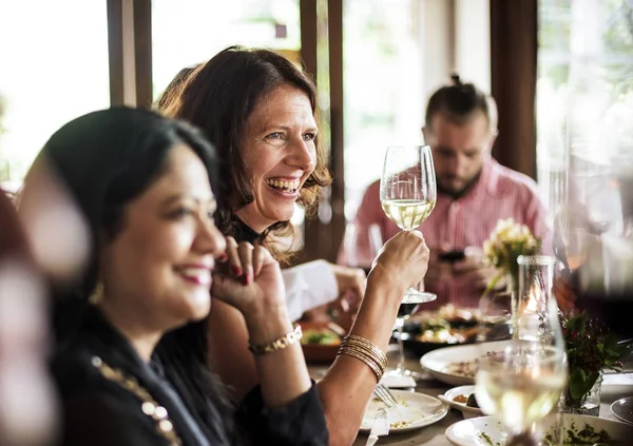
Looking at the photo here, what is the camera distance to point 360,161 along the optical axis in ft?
16.8

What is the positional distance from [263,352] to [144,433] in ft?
1.27

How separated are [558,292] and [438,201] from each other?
1894mm

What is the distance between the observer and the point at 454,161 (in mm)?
3561

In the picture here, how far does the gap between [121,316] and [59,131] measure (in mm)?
255

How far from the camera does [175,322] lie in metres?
1.10

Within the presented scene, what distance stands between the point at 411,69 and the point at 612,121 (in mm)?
1612

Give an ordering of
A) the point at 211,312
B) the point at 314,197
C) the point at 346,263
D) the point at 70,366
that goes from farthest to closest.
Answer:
1. the point at 346,263
2. the point at 314,197
3. the point at 211,312
4. the point at 70,366

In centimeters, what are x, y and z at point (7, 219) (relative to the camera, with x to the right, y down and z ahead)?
(-36, 0, 99)

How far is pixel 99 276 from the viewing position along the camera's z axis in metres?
1.06

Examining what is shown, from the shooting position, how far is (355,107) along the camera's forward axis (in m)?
5.11

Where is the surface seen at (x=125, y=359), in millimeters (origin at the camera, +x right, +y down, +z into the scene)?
(-245, 174, 1071)

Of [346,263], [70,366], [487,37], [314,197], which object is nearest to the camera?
[70,366]

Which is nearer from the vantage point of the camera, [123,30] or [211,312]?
[211,312]

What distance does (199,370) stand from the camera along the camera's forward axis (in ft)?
4.37

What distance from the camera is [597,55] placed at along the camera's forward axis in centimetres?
391

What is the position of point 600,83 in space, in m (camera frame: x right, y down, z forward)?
(1.32, -0.65, 3.88)

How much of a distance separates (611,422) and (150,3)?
3159mm

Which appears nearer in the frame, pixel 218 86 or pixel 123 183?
pixel 123 183

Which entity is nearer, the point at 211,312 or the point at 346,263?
the point at 211,312

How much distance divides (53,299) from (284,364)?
0.44 meters

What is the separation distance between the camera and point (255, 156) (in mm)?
1873

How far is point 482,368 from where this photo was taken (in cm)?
108
